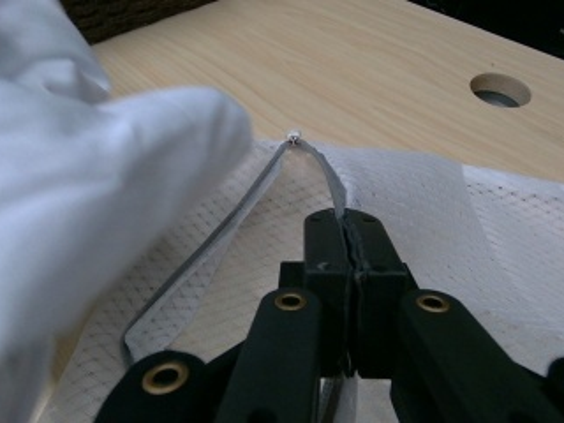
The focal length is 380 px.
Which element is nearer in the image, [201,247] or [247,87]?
[201,247]

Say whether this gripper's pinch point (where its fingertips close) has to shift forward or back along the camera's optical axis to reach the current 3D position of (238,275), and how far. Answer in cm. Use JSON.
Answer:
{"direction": "forward", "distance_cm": 9.6}

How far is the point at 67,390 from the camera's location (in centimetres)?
17.1

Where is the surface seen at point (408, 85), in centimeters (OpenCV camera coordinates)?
(10.8, -10.8, 32.2)

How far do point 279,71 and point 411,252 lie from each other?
0.213 metres

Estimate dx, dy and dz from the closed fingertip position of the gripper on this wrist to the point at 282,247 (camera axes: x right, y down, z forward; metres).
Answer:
(-0.014, 0.014, 0.103)

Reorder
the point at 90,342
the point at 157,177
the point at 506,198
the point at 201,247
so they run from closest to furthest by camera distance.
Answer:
the point at 157,177, the point at 90,342, the point at 201,247, the point at 506,198

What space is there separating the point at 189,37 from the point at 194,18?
0.043 m

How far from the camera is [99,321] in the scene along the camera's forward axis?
0.184m

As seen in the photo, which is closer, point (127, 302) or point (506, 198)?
point (127, 302)

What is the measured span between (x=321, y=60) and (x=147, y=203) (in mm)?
253

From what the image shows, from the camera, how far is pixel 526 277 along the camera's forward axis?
20.5 centimetres

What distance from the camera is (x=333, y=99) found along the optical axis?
12.35 inches

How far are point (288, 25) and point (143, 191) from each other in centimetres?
31.1

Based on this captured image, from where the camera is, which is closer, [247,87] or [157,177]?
[157,177]

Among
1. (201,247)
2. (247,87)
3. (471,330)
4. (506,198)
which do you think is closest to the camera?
(471,330)

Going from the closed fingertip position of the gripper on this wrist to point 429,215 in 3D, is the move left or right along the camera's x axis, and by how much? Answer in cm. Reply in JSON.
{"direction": "right", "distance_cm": 7.2}

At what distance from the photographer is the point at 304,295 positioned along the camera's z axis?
0.235 feet

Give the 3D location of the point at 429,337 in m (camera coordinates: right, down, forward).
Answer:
(0.023, 0.020, 0.059)

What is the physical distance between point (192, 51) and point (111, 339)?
0.921 feet

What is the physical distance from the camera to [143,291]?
0.195 m

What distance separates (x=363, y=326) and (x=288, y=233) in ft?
0.474

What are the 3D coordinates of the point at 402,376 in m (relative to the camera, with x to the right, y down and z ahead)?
(0.023, 0.031, 0.071)

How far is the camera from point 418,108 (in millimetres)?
303

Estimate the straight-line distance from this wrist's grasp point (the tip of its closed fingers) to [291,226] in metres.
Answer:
0.109

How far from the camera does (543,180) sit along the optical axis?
24.0cm

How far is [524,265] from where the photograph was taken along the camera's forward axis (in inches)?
8.25
